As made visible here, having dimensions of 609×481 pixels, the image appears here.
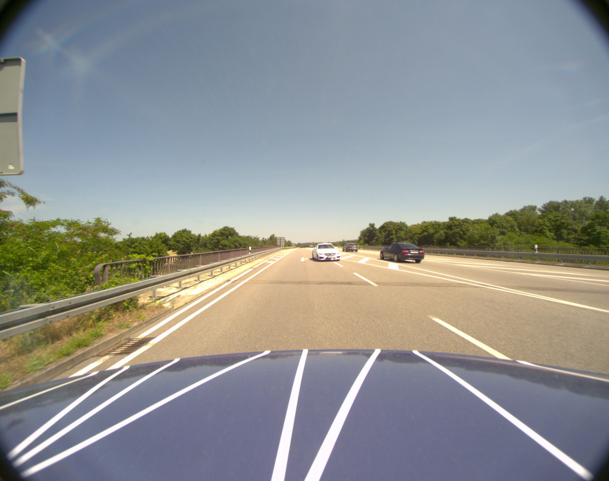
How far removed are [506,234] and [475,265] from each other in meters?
49.8

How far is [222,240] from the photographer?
65153mm

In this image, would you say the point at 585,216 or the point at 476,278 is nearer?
the point at 476,278

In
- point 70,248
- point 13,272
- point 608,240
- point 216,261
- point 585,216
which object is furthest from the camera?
point 585,216

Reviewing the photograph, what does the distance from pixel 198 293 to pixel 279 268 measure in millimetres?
7332

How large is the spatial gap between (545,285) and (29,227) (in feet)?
59.2

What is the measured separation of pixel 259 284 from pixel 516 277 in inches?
453

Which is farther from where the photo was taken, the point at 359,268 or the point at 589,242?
the point at 589,242

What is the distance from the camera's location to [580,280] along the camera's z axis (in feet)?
29.8

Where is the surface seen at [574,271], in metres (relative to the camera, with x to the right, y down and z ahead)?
(15.04, 1.61, 11.96)

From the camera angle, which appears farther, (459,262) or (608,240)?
(608,240)

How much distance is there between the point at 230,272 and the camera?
39.1 ft

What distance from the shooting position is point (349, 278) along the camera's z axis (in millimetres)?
9495

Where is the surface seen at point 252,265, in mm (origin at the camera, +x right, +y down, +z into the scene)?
(-3917, 1647, 15743)

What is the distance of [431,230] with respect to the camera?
6389 cm

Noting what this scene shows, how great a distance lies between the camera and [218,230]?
69.9 meters

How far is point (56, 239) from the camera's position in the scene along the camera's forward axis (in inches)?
306

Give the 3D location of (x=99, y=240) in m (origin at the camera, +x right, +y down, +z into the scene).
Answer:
(-9.15, -0.12, 9.47)

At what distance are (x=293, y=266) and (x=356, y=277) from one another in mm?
5756

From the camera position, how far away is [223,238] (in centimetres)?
6395

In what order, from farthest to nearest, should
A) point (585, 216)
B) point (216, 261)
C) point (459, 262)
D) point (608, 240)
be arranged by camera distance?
point (585, 216) > point (608, 240) > point (459, 262) > point (216, 261)

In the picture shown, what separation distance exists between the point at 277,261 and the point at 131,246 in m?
41.8

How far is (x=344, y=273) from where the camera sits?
11.2m
